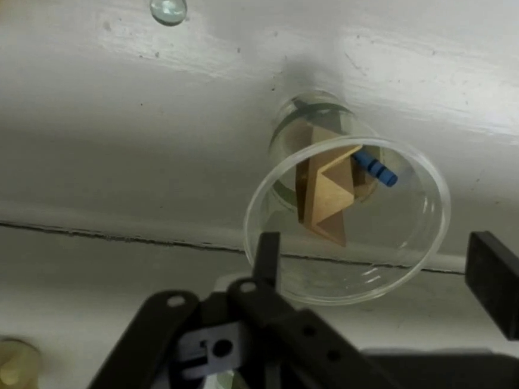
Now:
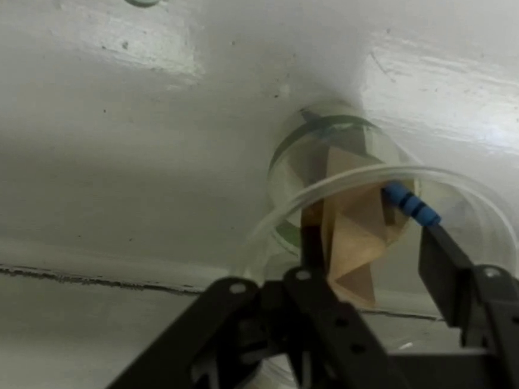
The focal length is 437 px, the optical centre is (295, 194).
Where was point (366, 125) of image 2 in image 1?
[341, 111]
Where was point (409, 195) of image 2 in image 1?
[374, 161]
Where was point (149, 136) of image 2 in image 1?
[175, 123]
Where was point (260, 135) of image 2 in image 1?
[261, 120]
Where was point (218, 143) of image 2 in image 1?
[229, 127]
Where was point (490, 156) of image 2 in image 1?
[446, 132]
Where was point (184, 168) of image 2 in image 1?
[202, 148]
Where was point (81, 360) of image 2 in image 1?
[122, 306]
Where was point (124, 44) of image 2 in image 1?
[156, 54]
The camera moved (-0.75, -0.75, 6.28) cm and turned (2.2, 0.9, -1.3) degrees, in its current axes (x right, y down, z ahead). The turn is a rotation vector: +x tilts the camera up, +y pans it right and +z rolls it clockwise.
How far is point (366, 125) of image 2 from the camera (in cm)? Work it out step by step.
Same point in image 1: (341, 111)
Lens distortion: small
Without the rotation = (341, 111) rotated by (-2.2, -0.9, 1.3) degrees = (335, 129)
Shift in x = 335 - 366 = -31 px
Pixels from centre = 335 - 295 = 40 px
Depth = (focal length * move right - pixels from centre * move ahead) / shift = (437 * (-0.75) - 40 * 6.28) / (-31) = (-327.75 - 251.2) / (-31) = -578.95 / (-31) = 18.7 cm
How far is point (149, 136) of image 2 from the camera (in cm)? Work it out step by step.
Same point in image 1: (175, 123)
Lens distortion: small
Without the rotation = (175, 123) rotated by (-2.2, -0.9, 1.3) degrees = (170, 137)
Shift in x = 170 - 149 = 21 px
Pixels from centre = 170 - 295 = -125 px
Depth = (focal length * move right - pixels from centre * move ahead) / shift = (437 * (-0.75) - (-125) * 6.28) / 21 = (-327.75 - (-785)) / 21 = 457.25 / 21 = 21.8 cm
